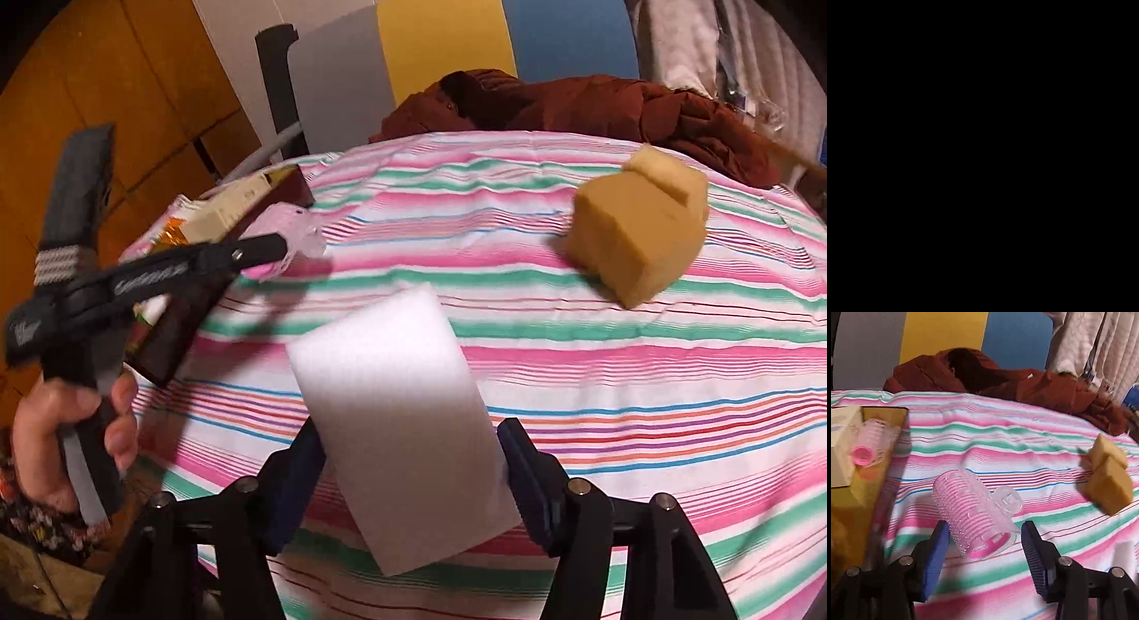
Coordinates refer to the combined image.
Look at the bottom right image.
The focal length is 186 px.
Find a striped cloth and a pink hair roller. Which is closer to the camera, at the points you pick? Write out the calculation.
Striped cloth: at (1019, 451), depth ~ 29.5 cm
Pink hair roller: at (973, 512), depth ~ 11.0 cm
Depths: 11.0 < 29.5
Closer to the camera: pink hair roller
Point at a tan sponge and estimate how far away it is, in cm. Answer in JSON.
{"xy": [1108, 479], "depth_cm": 23.1}
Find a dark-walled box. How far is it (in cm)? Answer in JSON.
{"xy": [882, 507], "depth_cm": 12.6}
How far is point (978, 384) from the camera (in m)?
0.558
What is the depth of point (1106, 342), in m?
0.869
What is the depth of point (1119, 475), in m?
0.239
